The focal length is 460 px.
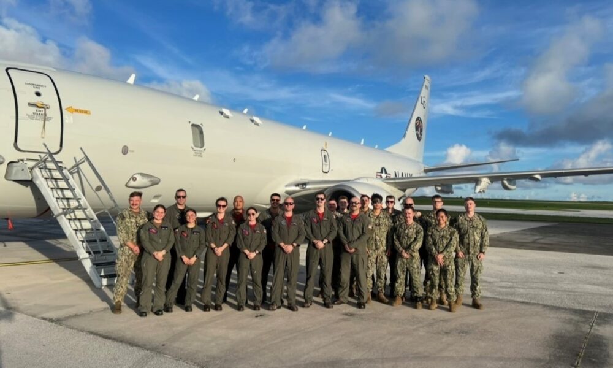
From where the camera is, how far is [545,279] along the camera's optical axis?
9.05m

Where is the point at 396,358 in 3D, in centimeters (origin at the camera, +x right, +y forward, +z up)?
(89, 460, -173)

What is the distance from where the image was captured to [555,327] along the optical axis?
5703 mm

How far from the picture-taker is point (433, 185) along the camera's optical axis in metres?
16.0

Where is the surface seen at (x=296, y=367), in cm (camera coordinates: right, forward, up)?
(-9, 433, -172)

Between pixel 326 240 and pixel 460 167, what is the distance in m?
16.4

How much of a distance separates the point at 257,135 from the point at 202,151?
8.33 feet

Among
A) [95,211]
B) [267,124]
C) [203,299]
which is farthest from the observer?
[267,124]

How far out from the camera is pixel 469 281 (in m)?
8.63

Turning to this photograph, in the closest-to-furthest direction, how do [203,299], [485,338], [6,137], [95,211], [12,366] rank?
[12,366], [485,338], [203,299], [6,137], [95,211]

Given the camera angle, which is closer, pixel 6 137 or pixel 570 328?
pixel 570 328

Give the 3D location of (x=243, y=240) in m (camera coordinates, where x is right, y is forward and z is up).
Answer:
(-0.90, 6.55, -0.80)

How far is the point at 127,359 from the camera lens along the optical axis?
14.5 feet

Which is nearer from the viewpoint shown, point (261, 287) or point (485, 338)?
point (485, 338)

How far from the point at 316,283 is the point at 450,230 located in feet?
9.15

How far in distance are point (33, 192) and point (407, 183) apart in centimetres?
1046

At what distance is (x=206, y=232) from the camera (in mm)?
6508

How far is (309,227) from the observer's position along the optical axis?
22.6 ft

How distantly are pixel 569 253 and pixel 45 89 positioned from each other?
1378cm

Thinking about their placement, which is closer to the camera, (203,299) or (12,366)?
(12,366)

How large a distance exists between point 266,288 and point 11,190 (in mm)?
4724

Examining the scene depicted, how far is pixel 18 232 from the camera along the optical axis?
16672 mm
